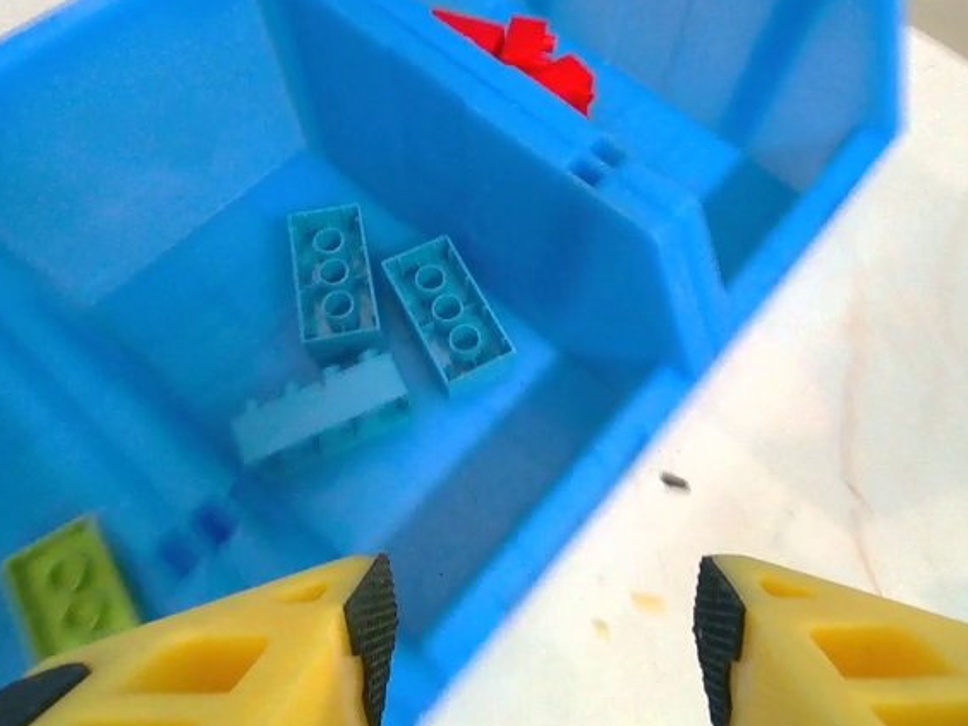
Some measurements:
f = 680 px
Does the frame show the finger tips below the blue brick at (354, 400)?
Yes.
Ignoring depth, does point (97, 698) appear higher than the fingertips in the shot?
No.
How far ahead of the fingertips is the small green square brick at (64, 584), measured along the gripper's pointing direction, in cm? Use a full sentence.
Only counting the approach direction, the small green square brick at (64, 584) is forward of the fingertip plane by 10.2 cm.
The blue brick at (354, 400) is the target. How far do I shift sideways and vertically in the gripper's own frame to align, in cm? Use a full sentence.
To center the blue brick at (354, 400) on the tool axis, the gripper moves 7.0 cm left and 5.9 cm down.
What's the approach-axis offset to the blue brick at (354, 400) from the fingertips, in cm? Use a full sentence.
Measured along the approach axis, the fingertips are short of the blue brick at (354, 400) by 14.9 cm.
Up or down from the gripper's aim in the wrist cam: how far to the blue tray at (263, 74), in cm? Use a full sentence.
Aligning the fingers with the blue tray, as seen in the wrist camera, takes a vertical move of 5.0 cm up.
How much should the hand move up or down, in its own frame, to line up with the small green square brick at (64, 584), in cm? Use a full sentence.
The up/down move of the end effector in its own frame that lines it up with the small green square brick at (64, 584) is 10.6 cm down.
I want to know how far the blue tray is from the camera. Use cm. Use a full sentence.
The range from the camera to the blue tray is 28.1 cm.
